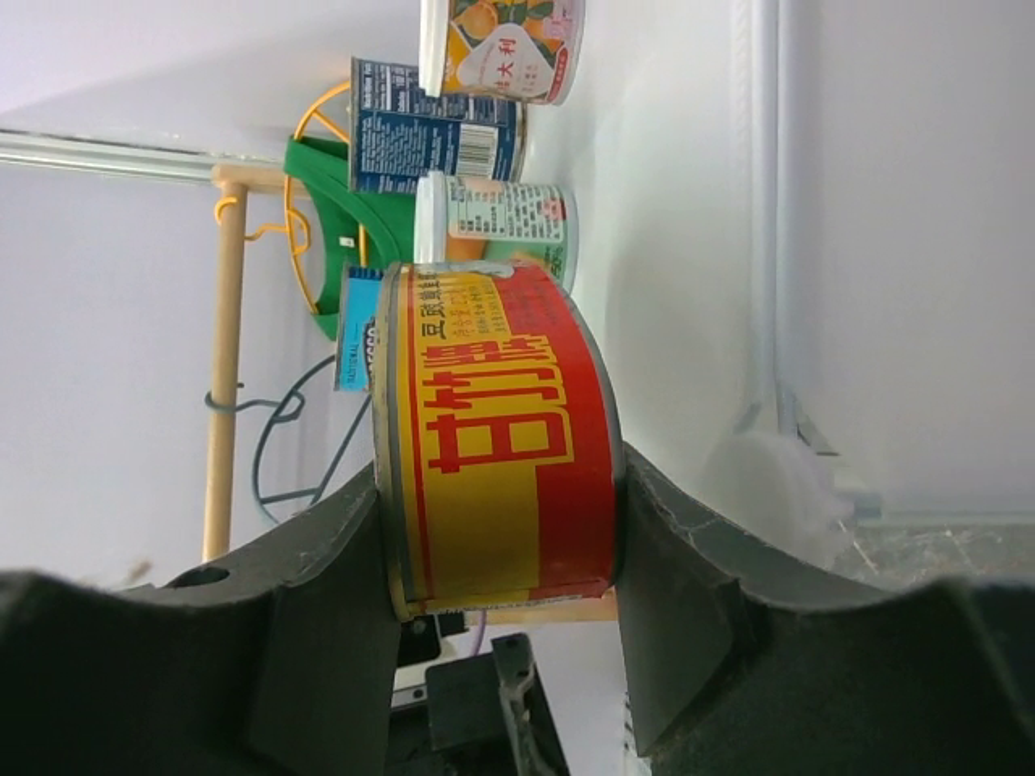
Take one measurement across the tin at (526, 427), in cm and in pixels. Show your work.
Physical span: about 4.3 cm
Edge pixels: (376, 445), (617, 417)
Span in the image = sqrt((617 - 376)^2 + (445 - 417)^2) = 243 px
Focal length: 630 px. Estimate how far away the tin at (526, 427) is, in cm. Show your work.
Distance = focal length * physical span / span in the image = 630 * 4.3 / 243 = 11.1 cm
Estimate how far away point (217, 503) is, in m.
0.717
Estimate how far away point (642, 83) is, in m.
0.214
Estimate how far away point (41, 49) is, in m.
0.580
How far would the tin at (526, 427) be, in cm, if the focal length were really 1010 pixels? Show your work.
Distance = focal length * physical span / span in the image = 1010 * 4.3 / 243 = 17.9 cm
